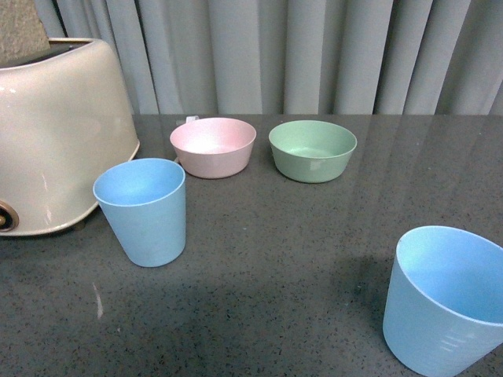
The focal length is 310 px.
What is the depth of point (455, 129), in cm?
56.5
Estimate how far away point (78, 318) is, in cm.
24.9
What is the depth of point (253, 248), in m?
0.31
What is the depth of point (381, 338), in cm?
23.1
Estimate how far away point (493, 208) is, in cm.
37.0
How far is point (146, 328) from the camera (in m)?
0.24
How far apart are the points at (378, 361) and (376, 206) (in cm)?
19.2
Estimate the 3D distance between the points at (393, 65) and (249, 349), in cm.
54.7
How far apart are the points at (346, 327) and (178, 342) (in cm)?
13.1
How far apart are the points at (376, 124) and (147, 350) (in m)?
0.54
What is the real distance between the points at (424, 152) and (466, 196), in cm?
12.2
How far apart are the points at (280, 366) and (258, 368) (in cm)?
1.6
